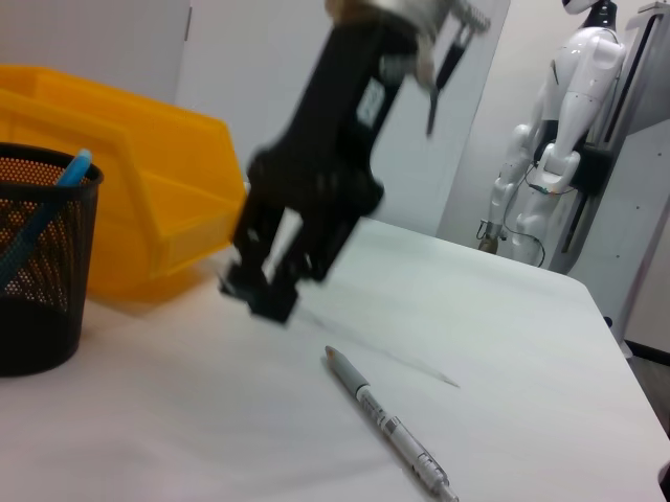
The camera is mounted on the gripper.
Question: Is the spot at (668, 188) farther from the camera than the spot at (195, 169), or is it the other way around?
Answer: The spot at (668, 188).

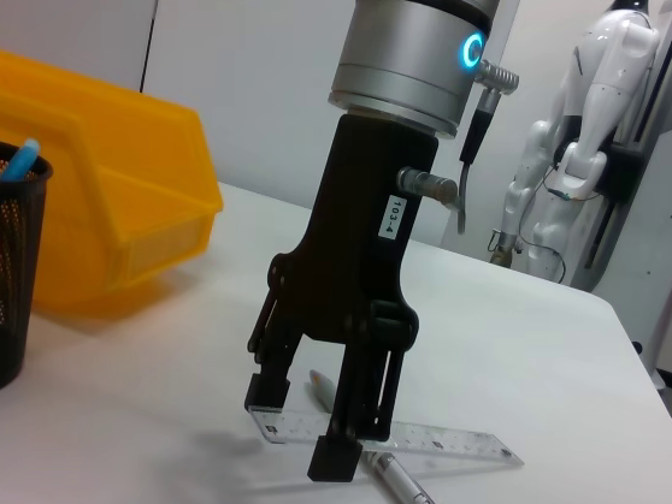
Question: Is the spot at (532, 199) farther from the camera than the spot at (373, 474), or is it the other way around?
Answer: The spot at (532, 199).

